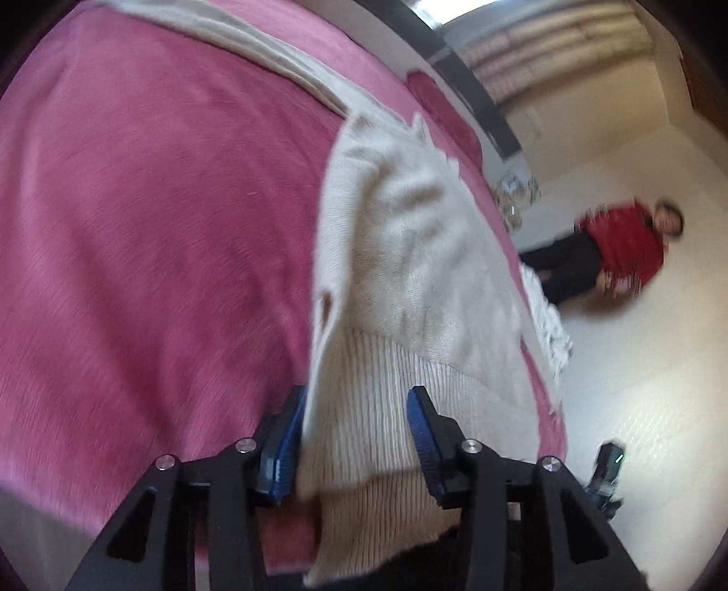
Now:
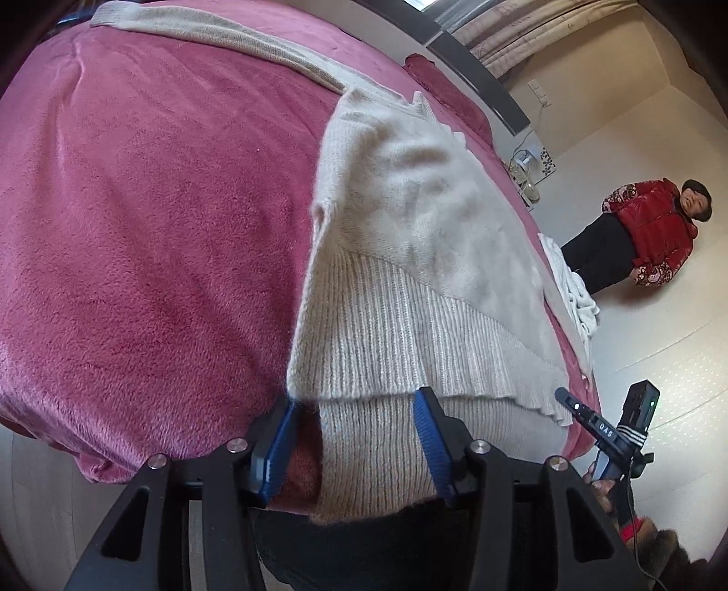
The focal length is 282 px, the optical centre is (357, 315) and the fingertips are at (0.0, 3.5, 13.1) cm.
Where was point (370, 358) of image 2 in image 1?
[364, 442]
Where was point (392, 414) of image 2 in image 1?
[384, 490]
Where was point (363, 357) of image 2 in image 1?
[358, 443]
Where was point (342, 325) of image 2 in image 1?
[340, 414]
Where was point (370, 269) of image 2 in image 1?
[363, 346]
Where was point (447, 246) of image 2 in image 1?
[437, 303]
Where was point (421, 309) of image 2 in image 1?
[409, 381]
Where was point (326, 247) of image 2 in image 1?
[331, 340]
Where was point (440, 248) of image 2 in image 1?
[431, 307]
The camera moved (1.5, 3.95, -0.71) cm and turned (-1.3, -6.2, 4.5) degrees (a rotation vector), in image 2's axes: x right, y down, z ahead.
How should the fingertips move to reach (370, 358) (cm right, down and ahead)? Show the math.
Match in image 1: (364, 442)
Lens distortion: too large to triangulate
Depth by eye: about 13.6 cm
Right of the camera = (x - centre x) * depth / focal length = (370 - 357) * 13.6 / 282 = 0.6 cm
Down from the camera = (y - centre y) * depth / focal length = (358 - 315) * 13.6 / 282 = 2.1 cm
Offset = (right, down, depth) - fingertips = (0.6, 2.1, 13.6) - (0.0, 3.5, 13.1) = (0.6, -1.4, 0.5) cm
Would the fingertips close on that exact spot? maybe
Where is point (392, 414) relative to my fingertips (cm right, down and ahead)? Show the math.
Match in image 1: (384, 490)
Lens distortion: too large to triangulate
Depth by eye: about 13.3 cm
Right of the camera: about 1.8 cm
Down from the camera: about 4.9 cm
Offset = (right, down, depth) - fingertips = (1.8, 4.9, 13.3) - (0.0, 3.5, 13.1) = (1.8, 1.4, 0.2) cm
Would the fingertips close on that exact spot? maybe
